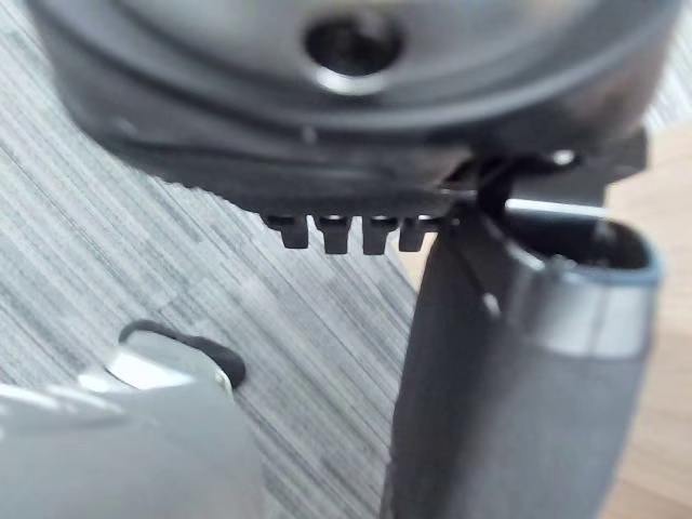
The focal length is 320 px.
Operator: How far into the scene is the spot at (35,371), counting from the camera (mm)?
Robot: About 472 mm.
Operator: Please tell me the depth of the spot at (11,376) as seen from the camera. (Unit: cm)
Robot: About 46.0 cm.
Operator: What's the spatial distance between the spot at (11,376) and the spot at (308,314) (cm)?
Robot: About 45.0 cm.
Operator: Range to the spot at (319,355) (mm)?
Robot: About 636 mm.
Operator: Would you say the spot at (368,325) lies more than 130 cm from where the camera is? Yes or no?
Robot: No.
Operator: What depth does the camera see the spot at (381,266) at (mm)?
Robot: About 699 mm.
